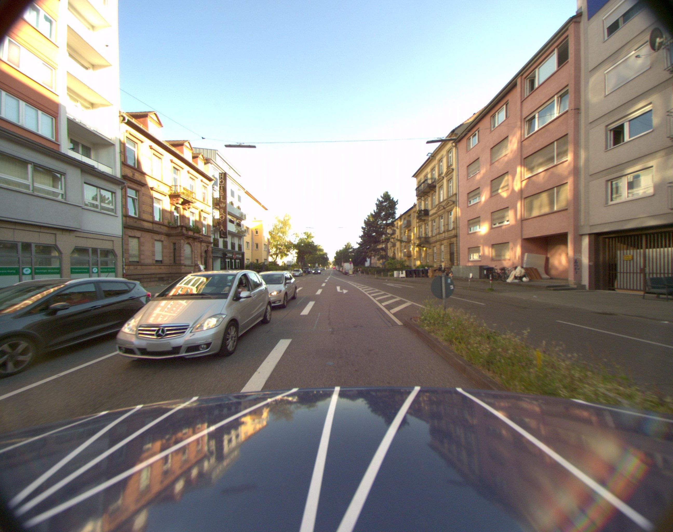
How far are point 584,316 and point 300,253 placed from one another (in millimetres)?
46210

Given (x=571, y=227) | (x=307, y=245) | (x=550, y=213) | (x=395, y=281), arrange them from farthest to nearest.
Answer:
(x=307, y=245), (x=395, y=281), (x=550, y=213), (x=571, y=227)

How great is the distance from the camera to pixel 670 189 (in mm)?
9500

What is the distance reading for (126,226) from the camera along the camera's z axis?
58.0 feet

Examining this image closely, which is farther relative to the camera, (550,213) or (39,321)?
(550,213)

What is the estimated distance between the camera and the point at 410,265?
140 ft

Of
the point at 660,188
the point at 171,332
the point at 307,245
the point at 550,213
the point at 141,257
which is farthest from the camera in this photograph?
the point at 307,245

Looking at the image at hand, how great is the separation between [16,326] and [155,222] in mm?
20834

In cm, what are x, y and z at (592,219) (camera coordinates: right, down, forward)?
(1377, -266, 1279)

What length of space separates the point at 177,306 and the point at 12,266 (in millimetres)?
15451

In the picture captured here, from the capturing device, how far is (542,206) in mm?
15747

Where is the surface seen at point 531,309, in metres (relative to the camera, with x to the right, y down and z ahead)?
(7.70, 1.61, 9.39)

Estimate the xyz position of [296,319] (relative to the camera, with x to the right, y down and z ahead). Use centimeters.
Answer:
(-138, 169, 788)

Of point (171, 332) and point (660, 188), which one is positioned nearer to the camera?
point (171, 332)

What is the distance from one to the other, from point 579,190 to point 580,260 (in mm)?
3987

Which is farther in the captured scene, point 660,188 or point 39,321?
point 660,188

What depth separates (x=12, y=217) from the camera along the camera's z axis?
36.8 feet

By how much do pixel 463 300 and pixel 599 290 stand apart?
26.4 ft

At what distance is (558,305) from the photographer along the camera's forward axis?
10.0m

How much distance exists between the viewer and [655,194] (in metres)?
10.2

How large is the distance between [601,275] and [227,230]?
3422cm

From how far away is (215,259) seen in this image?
3260cm

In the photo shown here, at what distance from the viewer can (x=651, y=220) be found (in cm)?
1041
